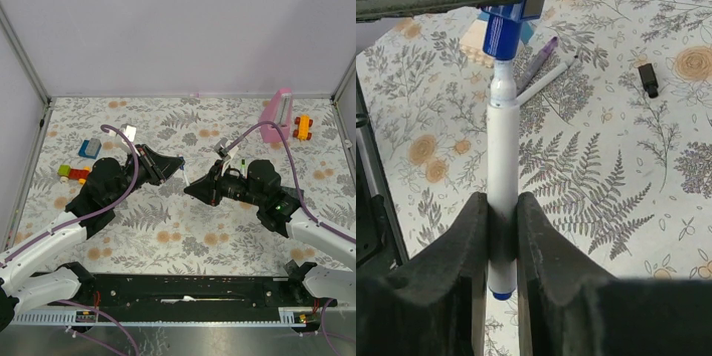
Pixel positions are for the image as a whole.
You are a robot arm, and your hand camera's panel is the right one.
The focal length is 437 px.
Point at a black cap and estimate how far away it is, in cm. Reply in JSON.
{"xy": [649, 79], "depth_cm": 39.5}
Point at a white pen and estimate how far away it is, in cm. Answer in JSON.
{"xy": [505, 154], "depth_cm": 12.2}
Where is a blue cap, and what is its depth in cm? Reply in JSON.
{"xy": [503, 38], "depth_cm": 10.7}
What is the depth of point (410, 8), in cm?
10.6
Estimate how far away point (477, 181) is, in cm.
44.6
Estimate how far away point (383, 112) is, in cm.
57.4
